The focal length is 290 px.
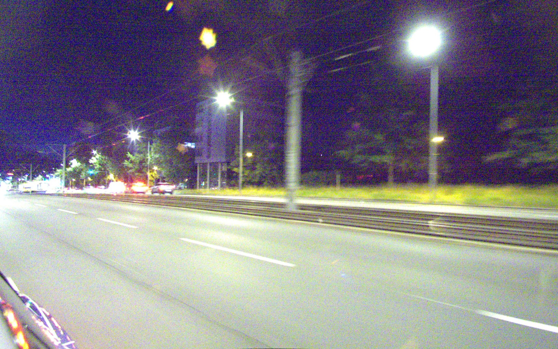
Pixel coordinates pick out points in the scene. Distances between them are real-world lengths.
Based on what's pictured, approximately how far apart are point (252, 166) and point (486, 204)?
33.0m

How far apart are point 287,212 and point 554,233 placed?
8.15 m

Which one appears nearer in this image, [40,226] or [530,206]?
[40,226]

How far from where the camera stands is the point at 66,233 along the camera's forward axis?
799 centimetres

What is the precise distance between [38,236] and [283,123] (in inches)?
2557

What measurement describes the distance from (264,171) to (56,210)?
1226 inches

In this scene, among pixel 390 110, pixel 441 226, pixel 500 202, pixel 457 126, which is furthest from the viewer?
pixel 457 126

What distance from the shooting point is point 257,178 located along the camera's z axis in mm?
45625

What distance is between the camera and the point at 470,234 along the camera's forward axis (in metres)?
7.84

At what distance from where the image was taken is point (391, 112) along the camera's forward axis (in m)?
30.1

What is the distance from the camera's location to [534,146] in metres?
22.7

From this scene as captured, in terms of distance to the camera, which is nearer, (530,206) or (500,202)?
(530,206)

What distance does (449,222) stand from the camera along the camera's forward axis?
10007mm

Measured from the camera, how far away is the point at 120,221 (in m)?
10.2

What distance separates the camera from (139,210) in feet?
44.5

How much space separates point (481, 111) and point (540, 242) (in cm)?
7047

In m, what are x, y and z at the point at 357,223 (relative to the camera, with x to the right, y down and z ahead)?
(2.83, 1.65, 9.94)

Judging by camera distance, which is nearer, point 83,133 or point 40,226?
point 40,226

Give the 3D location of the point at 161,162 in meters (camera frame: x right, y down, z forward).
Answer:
(-20.60, -1.93, 52.70)

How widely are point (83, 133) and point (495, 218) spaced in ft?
109

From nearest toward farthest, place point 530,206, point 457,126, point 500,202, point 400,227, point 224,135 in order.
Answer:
point 400,227 < point 530,206 < point 500,202 < point 224,135 < point 457,126

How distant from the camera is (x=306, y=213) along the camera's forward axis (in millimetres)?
11525

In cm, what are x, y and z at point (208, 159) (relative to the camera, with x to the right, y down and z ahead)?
(-1514, -313, 6613)
